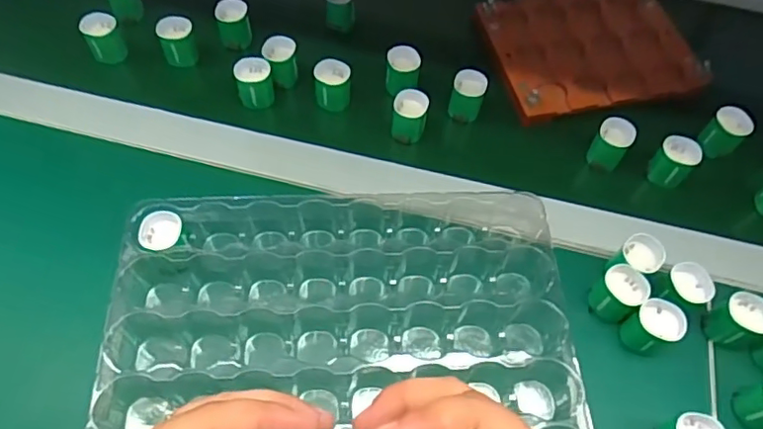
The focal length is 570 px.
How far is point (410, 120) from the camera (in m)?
0.48
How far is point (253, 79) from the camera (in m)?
0.49
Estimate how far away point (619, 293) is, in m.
0.39
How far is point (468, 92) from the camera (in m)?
0.50
